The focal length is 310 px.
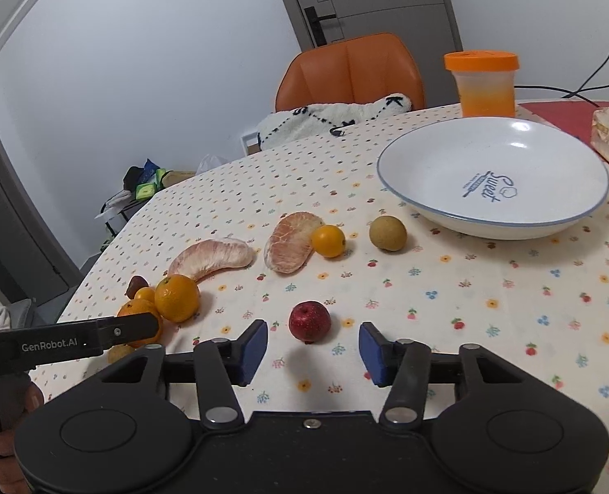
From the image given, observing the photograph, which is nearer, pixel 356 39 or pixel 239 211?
pixel 239 211

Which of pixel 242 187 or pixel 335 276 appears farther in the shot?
pixel 242 187

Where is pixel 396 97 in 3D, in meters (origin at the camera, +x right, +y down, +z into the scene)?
(0.235, -0.391, 0.705)

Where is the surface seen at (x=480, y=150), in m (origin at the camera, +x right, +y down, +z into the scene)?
(0.178, -0.100, 0.264)

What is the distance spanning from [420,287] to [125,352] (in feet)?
0.696

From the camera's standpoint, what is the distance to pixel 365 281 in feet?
0.654

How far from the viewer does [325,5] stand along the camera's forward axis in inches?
47.02

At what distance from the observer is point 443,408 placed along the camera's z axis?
4.53 inches

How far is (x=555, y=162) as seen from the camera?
0.662ft

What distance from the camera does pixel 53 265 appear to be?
6.837 feet

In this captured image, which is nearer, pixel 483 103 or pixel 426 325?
pixel 426 325

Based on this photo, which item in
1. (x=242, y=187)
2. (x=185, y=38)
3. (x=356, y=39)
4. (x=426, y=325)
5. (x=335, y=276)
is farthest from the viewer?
(x=185, y=38)

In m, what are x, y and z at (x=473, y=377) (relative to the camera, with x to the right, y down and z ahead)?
(0.044, 0.034, 0.067)

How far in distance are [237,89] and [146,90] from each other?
22.80 inches

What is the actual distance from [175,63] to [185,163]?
2.087ft

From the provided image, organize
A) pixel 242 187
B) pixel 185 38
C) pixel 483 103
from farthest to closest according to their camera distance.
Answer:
pixel 185 38, pixel 242 187, pixel 483 103

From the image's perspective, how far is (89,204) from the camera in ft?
6.412

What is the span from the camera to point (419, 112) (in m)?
0.454

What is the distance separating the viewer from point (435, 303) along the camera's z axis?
166mm

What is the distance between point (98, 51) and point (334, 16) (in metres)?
1.437

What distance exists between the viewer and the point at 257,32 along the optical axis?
131.1 centimetres

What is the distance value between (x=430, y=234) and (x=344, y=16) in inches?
61.02

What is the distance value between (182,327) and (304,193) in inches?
7.48
